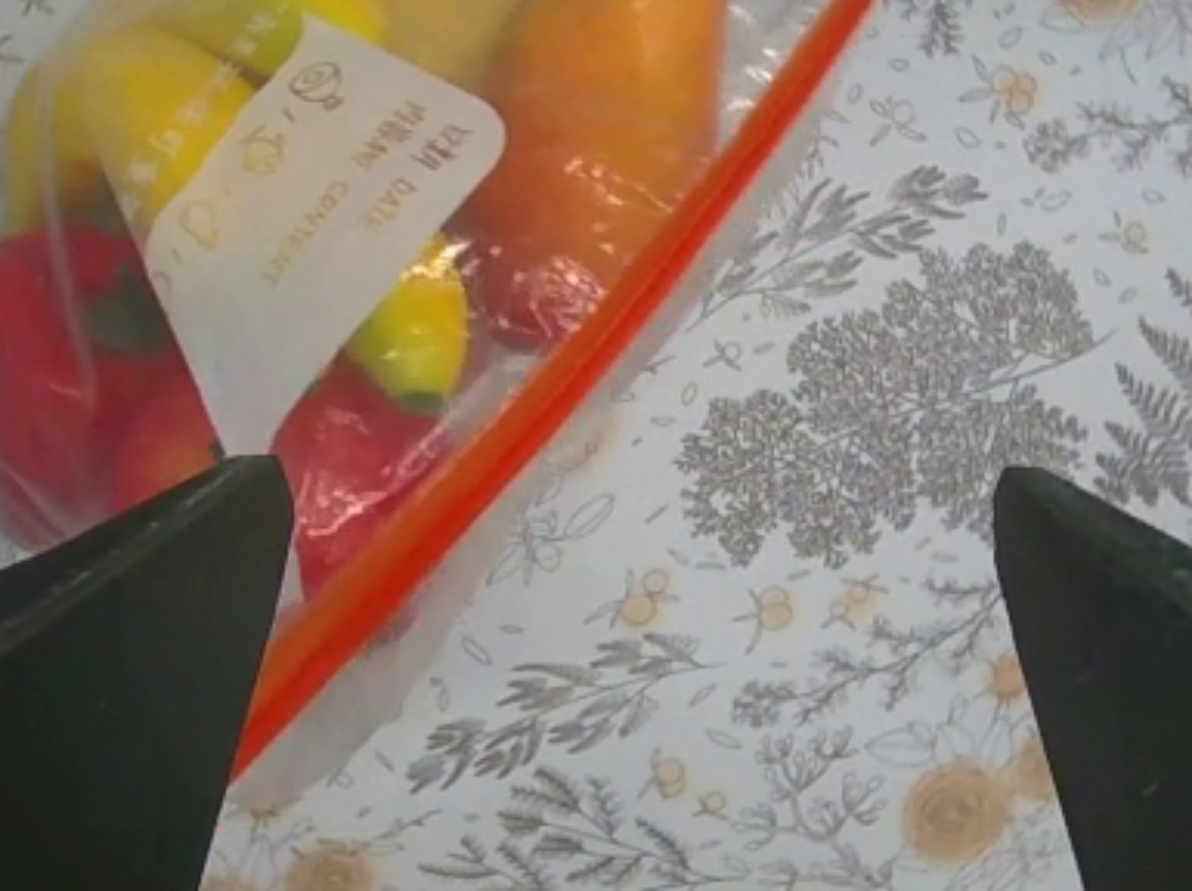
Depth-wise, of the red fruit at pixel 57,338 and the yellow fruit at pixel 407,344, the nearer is the yellow fruit.
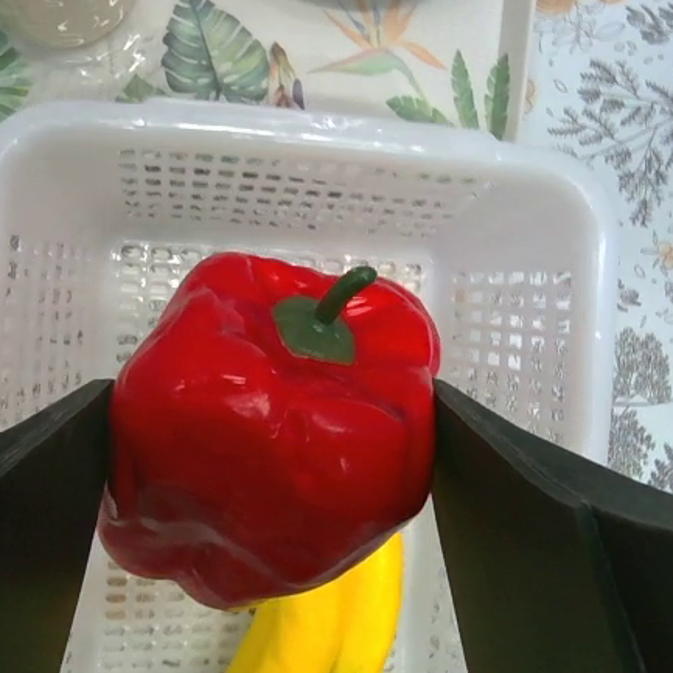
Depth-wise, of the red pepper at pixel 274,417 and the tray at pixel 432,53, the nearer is the red pepper.
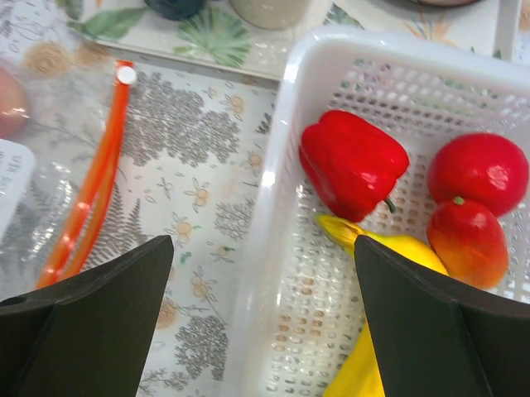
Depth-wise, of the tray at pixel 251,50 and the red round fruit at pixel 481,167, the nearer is the red round fruit.
